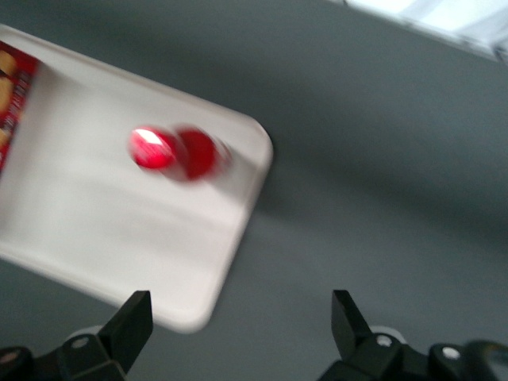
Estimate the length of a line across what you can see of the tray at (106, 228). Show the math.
Actual span ≈ 30.6 cm
Opposite edges: (12, 149), (242, 234)
Span in pixels = √((242 − 12)² + (234 − 149)²) = 245 px
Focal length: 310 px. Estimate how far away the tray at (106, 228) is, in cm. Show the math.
Distance = focal length × actual span ÷ span in pixels = 310 × 30.6 ÷ 245 = 38.7 cm
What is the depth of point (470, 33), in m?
0.354
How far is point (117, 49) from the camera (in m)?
0.365
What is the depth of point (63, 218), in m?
0.381
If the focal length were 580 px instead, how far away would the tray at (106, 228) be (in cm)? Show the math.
Distance = focal length × actual span ÷ span in pixels = 580 × 30.6 ÷ 245 = 72.4 cm
